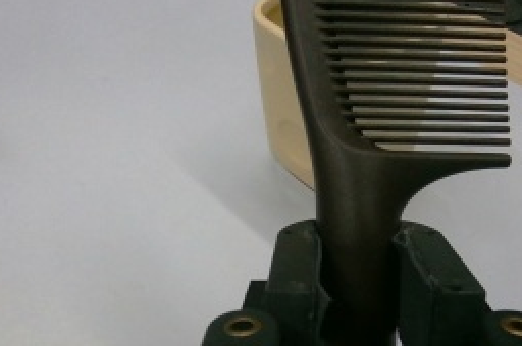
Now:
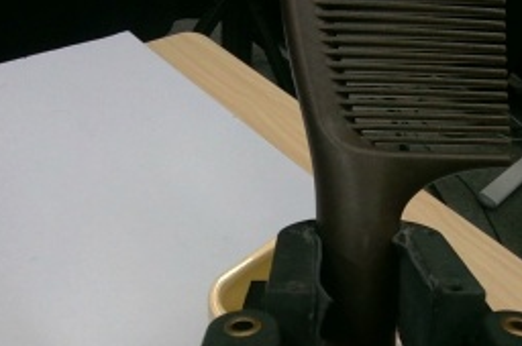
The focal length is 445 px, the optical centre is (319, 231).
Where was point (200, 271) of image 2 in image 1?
[251, 79]
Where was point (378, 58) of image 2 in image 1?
moved
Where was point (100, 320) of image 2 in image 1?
[168, 119]
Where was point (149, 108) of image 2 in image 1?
out of view
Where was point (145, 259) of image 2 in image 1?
[201, 73]
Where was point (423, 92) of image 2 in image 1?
moved
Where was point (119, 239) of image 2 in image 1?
[175, 60]
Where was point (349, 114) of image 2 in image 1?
moved
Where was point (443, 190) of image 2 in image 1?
hidden
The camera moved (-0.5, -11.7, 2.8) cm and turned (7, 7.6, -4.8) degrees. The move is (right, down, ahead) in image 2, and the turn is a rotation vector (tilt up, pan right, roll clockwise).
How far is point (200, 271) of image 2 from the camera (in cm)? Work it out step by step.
Match in image 1: (251, 79)
Lens distortion: small
Corrected for the turn = (251, 79) rotated by (-7, -7.6, 4.8) degrees = (203, 127)
Disparity in y = 127 - 271 = -144 px
Pixels from centre = 127 - 231 = -104 px
Depth = (focal length * move down - pixels from centre * move ahead) / disparity = (445 * (-11.7) - (-104) * 2.8) / (-144) = (-5206.5 - (-291.2)) / (-144) = -4915.3 / (-144) = 34.1 cm
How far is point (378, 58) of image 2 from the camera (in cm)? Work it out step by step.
Match in image 1: it moved, so can't triangulate
Depth by eye ~ 8.3 cm
